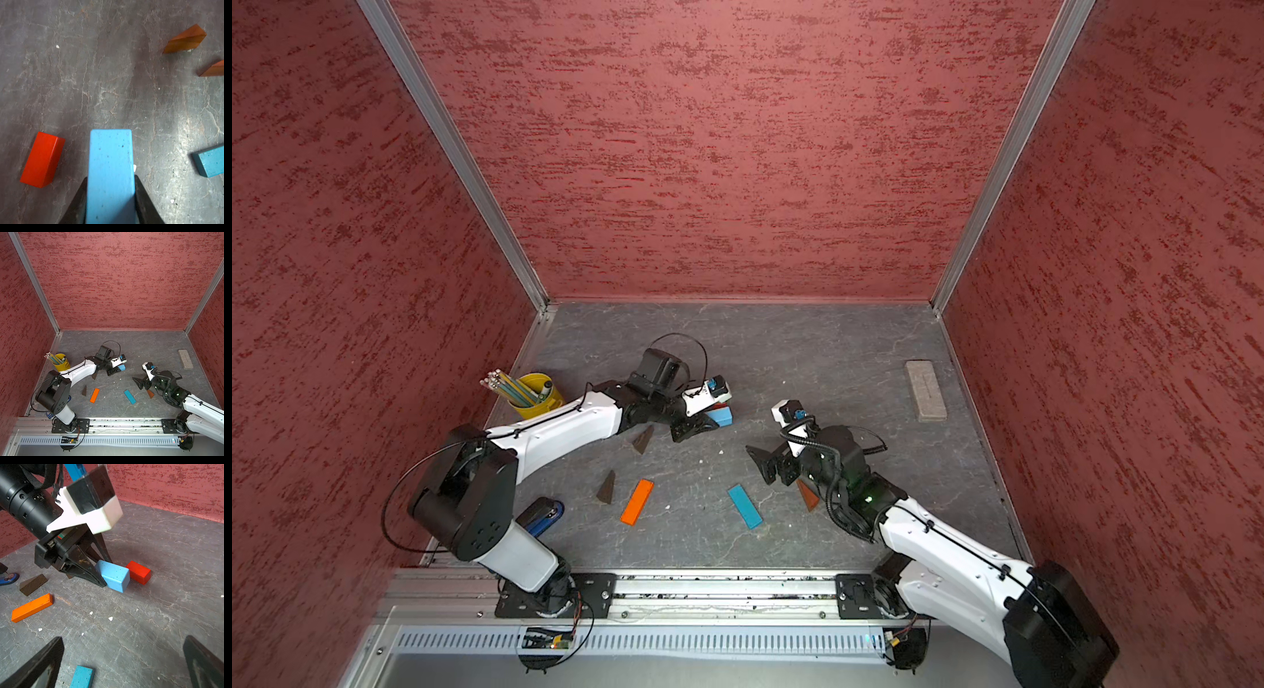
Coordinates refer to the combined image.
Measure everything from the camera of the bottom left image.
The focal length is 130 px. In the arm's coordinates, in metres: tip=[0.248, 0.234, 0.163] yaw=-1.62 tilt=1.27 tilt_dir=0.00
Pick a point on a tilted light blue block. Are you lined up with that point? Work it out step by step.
Tilted light blue block: pixel (114, 576)
Going straight down, the gripper lands at: (136, 680)
Offset right in the image ≈ -0.017 m
Offset up in the image ≈ 0.103 m
Image right, in the arm's axes = (cos(yaw), sin(yaw)) = (cos(-1.62), sin(-1.62)) = (-0.049, -0.999)
Image up, in the arm's axes = (-sin(yaw), cos(yaw)) = (0.999, -0.049)
Move = offset right × image right + offset up × image up = -0.017 × (-0.049, -0.999) + 0.103 × (0.999, -0.049) = (0.104, 0.012) m
New position = tip + move = (0.248, 0.234) + (0.104, 0.012) = (0.352, 0.246) m
Length of the move = √(0.104² + 0.012²) = 0.105 m
Lined up (within 0.02 m)? 0.105 ≥ 0.02, so no
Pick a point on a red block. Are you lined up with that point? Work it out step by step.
Red block: pixel (138, 572)
Going straight down, the gripper lands at: (136, 680)
Offset right in the image ≈ 0.021 m
Offset up in the image ≈ 0.187 m
Image right, in the arm's axes = (cos(yaw), sin(yaw)) = (cos(-1.62), sin(-1.62)) = (-0.049, -0.999)
Image up, in the arm's axes = (-sin(yaw), cos(yaw)) = (0.999, -0.049)
Move = offset right × image right + offset up × image up = 0.021 × (-0.049, -0.999) + 0.187 × (0.999, -0.049) = (0.186, -0.030) m
New position = tip + move = (0.248, 0.234) + (0.186, -0.030) = (0.434, 0.204) m
Length of the move = √(0.186² + (-0.030)²) = 0.188 m
Lined up (within 0.02 m)? 0.188 ≥ 0.02, so no
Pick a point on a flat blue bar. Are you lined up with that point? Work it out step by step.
Flat blue bar: pixel (82, 677)
Going straight down, the gripper lands at: (136, 680)
Offset right in the image ≈ -0.084 m
Offset up in the image ≈ 0.003 m
Image right, in the arm's axes = (cos(yaw), sin(yaw)) = (cos(-1.62), sin(-1.62)) = (-0.049, -0.999)
Image up, in the arm's axes = (-sin(yaw), cos(yaw)) = (0.999, -0.049)
Move = offset right × image right + offset up × image up = -0.084 × (-0.049, -0.999) + 0.003 × (0.999, -0.049) = (0.007, 0.084) m
New position = tip + move = (0.248, 0.234) + (0.007, 0.084) = (0.255, 0.318) m
Length of the move = √(0.007² + 0.084²) = 0.084 m
Lined up (within 0.02 m)? 0.084 ≥ 0.02, so no
